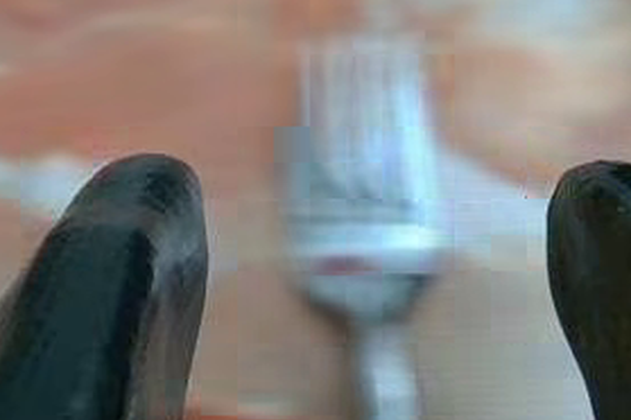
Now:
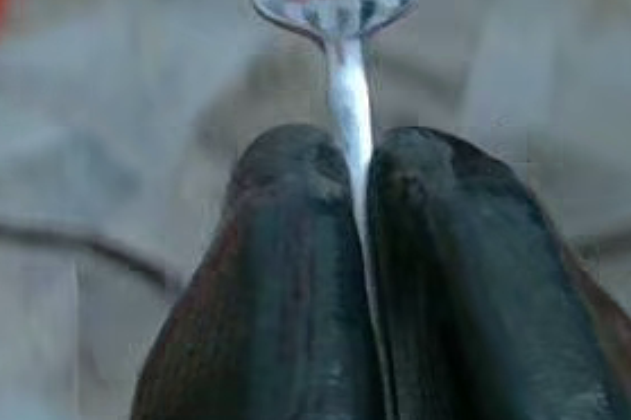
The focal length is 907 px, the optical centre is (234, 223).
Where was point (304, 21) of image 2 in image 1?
moved
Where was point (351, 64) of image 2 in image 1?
moved
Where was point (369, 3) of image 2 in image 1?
moved
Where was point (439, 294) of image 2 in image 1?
on the gripper
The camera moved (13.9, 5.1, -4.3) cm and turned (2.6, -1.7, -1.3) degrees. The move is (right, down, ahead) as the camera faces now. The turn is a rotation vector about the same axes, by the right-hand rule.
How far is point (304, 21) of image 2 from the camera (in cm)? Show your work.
Match in image 1: it moved, so can't triangulate
Estimated depth ≈ 12.0 cm
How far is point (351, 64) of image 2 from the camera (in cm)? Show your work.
Match in image 1: it moved, so can't triangulate
Estimated depth ≈ 11.9 cm
